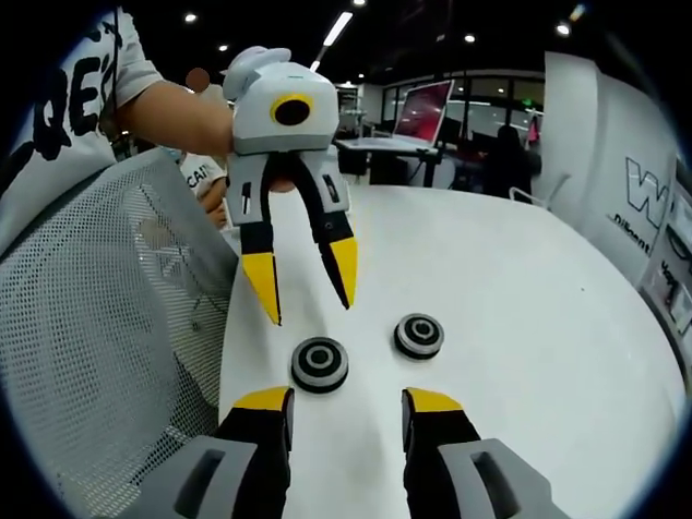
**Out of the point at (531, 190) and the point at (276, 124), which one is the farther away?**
the point at (531, 190)

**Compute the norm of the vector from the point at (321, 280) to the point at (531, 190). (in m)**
~2.617 meters

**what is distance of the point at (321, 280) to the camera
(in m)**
~0.262 meters

